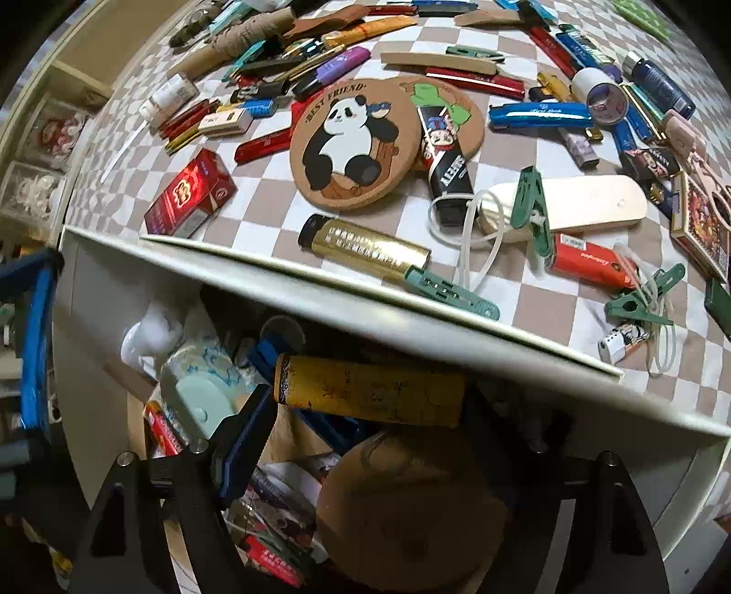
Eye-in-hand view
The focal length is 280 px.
What's the z-distance of the yellow lighter at (x=369, y=390) from the camera (cm)? Roughly is fine.
Answer: 11cm
Between point (x=336, y=541) and point (x=468, y=95), which is at greater depth?
Answer: point (x=468, y=95)
Camera-wise, point (x=454, y=500) or the gold lighter at (x=365, y=251), which is closer?
Answer: point (x=454, y=500)
Quick one: depth of point (x=389, y=519) (cm)? Roughly is fine.
Answer: 11cm
So how far is the yellow lighter at (x=369, y=390) from the gold lighter at (x=365, y=251) (cm)? Roughly is fine.
Answer: 8cm
